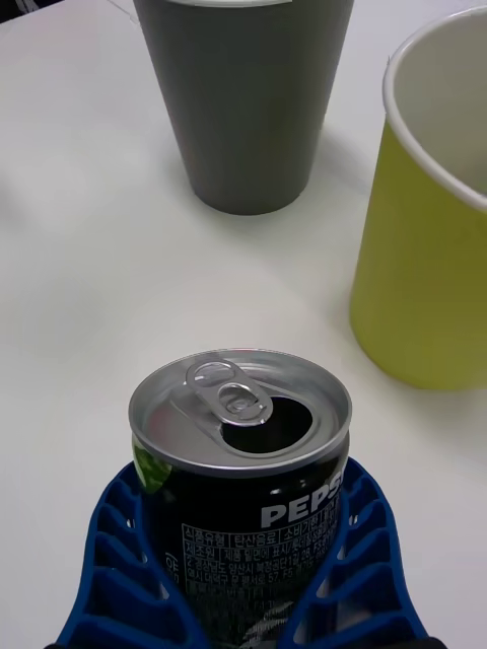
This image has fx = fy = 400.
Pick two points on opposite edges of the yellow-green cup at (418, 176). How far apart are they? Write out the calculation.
True size ≈ 26.7 cm
Opposite edges: (418, 31), (418, 386)
Size in the image = 386 - 31 = 355 px
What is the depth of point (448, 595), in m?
0.287
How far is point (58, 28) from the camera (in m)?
0.702
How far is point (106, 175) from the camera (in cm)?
51.6
